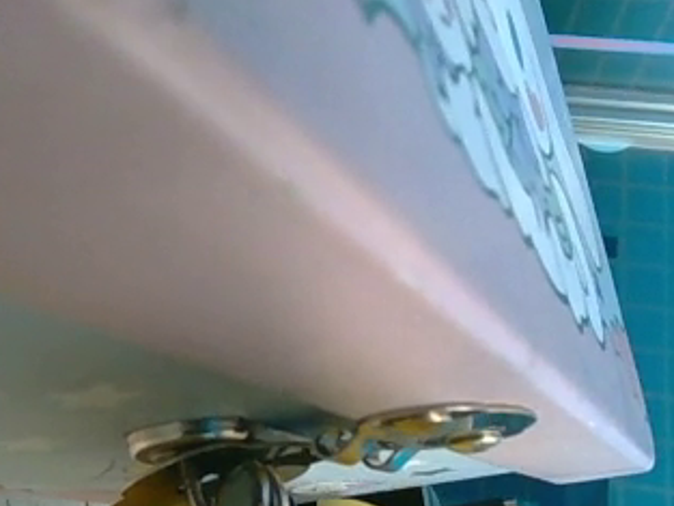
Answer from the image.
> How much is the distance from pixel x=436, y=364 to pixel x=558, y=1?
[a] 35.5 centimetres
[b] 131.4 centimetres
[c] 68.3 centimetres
c
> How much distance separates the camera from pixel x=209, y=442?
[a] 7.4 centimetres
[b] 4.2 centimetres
a
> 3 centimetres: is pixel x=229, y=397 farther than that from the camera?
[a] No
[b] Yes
b
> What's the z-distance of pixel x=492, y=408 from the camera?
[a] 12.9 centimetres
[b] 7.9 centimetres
b
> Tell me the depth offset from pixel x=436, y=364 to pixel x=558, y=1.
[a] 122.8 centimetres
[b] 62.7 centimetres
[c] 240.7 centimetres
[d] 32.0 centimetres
b
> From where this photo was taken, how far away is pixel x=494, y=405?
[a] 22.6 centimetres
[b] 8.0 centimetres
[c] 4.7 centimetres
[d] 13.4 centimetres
b
